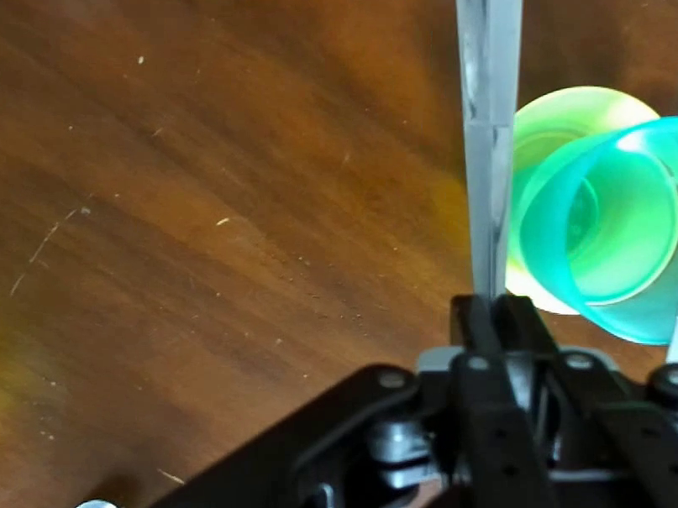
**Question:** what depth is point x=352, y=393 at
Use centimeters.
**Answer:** The depth is 11.5 cm.

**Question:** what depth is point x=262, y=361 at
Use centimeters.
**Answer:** The depth is 37.2 cm.

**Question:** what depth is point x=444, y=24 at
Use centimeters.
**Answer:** The depth is 35.5 cm.

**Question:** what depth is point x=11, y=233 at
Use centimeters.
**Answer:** The depth is 36.2 cm.

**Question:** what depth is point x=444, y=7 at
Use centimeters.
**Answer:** The depth is 35.4 cm.

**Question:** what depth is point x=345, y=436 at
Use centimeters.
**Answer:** The depth is 10.3 cm.

